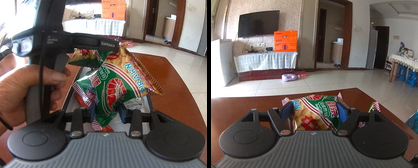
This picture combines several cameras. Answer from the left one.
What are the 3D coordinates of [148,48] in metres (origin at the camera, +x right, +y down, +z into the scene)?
(0.926, -0.726, 1.838)

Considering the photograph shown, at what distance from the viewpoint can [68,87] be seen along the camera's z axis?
27.2cm

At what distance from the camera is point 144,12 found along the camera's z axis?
1619mm

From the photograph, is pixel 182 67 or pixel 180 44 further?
pixel 180 44

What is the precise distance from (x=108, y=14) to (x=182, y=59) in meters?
1.726

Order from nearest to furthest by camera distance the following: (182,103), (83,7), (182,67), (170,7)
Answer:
(182,103)
(182,67)
(83,7)
(170,7)

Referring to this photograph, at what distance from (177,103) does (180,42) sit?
2732 mm

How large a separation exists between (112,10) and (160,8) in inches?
94.97

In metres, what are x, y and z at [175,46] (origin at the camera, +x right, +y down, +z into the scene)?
(1.901, -0.974, 2.045)

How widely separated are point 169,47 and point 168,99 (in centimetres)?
255.8

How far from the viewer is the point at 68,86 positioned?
27.5 centimetres

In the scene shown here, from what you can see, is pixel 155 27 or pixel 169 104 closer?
pixel 169 104

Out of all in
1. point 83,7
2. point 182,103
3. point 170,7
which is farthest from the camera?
point 170,7

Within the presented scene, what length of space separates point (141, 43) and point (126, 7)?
35.38 inches

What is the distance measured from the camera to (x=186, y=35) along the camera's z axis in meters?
1.744

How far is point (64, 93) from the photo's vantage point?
0.831 ft

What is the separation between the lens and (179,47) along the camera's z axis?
78.95 inches

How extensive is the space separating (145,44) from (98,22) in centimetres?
117.7

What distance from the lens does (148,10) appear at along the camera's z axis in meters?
1.581

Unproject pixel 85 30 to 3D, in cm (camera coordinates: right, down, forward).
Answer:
(-34.3, -101.0, 170.6)

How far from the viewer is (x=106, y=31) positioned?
1.679 metres

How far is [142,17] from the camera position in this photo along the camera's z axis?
1.721m

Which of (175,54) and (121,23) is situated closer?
(121,23)
